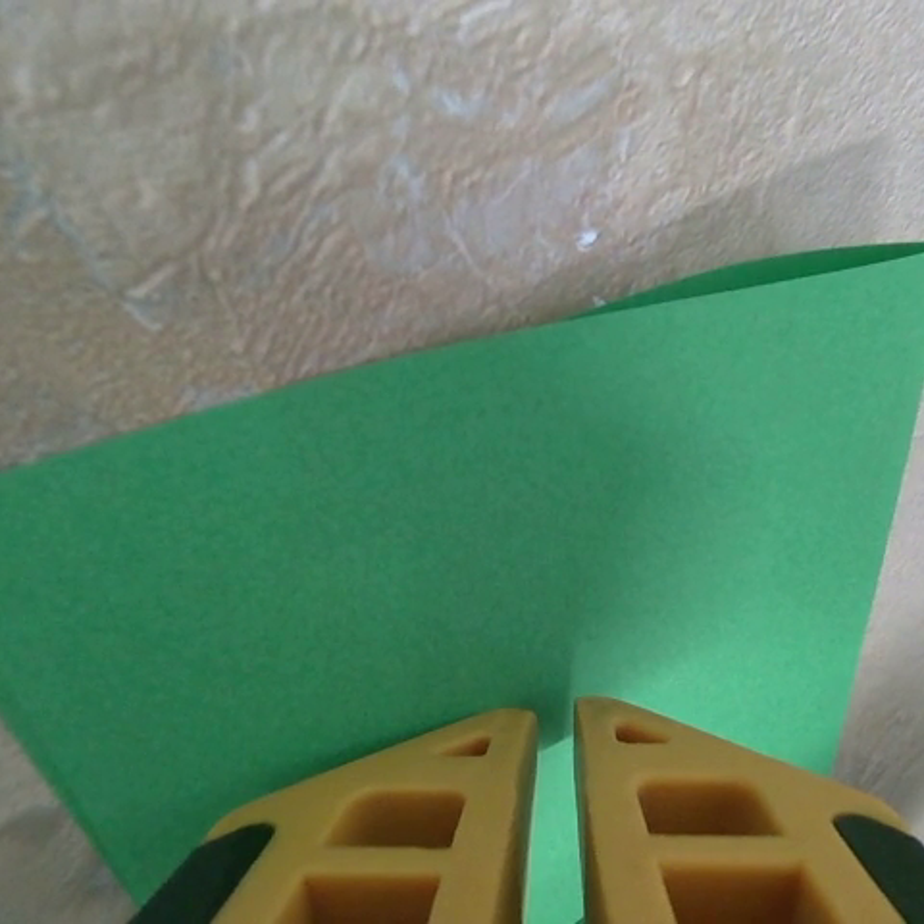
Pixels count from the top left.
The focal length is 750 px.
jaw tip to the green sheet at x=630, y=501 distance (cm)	3.3
